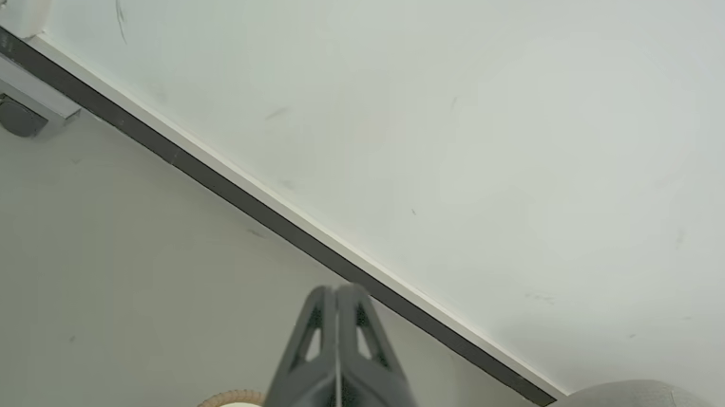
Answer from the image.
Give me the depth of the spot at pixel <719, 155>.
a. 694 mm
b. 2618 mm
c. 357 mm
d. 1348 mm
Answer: a
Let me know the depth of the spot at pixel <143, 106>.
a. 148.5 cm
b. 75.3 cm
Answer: b
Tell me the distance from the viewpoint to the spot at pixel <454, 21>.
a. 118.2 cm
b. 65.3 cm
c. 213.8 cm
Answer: b
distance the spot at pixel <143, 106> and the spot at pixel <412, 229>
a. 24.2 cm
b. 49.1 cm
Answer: b
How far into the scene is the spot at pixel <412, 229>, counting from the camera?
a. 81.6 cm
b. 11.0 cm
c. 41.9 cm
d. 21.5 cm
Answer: a
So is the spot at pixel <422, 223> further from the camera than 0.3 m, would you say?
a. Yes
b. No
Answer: a
